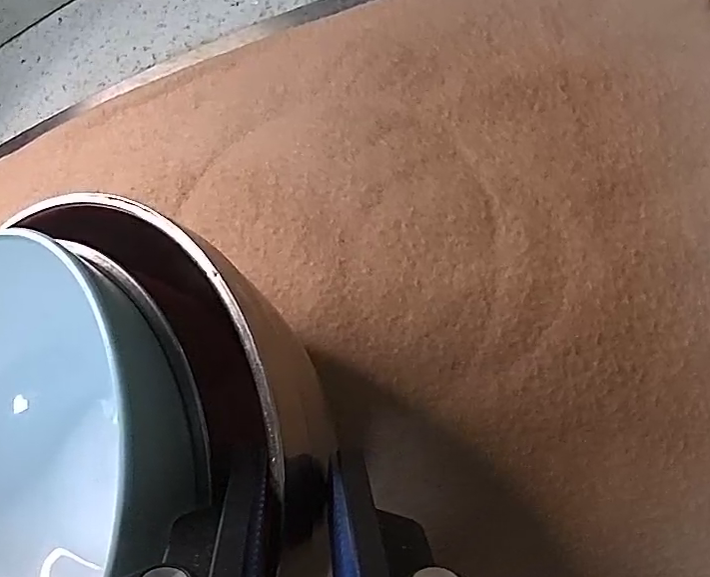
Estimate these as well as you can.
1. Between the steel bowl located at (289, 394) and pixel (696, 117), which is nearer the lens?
Looks like the steel bowl located at (289, 394).
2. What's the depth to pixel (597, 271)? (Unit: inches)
6.4 in from the camera.
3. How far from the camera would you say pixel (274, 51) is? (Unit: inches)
Close to 8.8 in.
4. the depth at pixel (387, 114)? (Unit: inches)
I'd say 7.8 in.
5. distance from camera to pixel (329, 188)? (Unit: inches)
Roughly 7.8 in.
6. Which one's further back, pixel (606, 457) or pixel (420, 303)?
Pixel (420, 303), it's more distant.
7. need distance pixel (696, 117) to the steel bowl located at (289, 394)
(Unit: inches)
About 5.6 in, straight-line.
